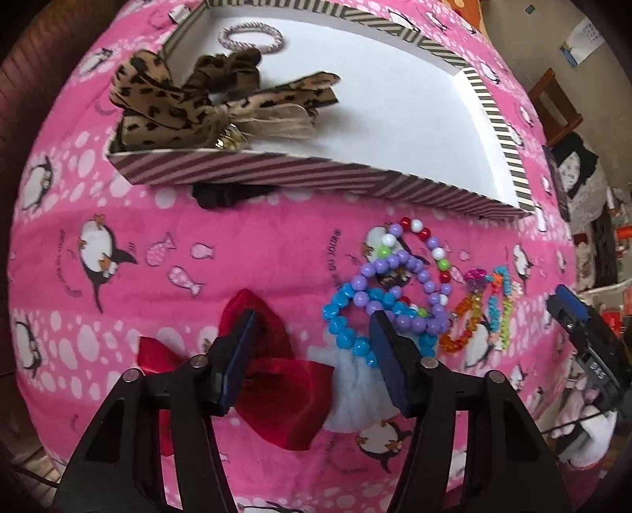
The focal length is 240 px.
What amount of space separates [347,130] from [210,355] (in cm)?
16.3

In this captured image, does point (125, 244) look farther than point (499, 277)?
No

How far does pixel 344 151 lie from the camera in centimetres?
15.5

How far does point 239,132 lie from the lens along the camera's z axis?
12.5 cm

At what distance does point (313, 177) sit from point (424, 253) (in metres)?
0.097

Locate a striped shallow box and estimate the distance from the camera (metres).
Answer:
(276, 182), 0.128 metres

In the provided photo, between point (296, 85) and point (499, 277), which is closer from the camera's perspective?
point (296, 85)

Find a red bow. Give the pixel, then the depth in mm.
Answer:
(284,390), 101 mm

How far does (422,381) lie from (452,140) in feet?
0.731

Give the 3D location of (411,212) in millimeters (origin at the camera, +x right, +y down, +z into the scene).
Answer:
(72, -34, 165)

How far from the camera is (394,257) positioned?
145mm

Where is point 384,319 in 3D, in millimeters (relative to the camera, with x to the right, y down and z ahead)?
(33, 28, 108)

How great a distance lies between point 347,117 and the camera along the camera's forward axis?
0.525ft

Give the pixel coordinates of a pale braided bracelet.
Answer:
(250, 38)

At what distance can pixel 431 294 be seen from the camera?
15.8cm

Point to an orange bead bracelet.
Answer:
(462, 327)

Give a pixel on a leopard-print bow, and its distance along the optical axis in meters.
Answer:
(177, 103), 0.089 meters

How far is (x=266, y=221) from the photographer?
5.49 inches

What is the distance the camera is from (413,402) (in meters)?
0.063

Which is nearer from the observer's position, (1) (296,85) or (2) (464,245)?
(1) (296,85)

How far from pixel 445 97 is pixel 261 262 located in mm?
272

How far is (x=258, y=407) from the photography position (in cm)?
9.7
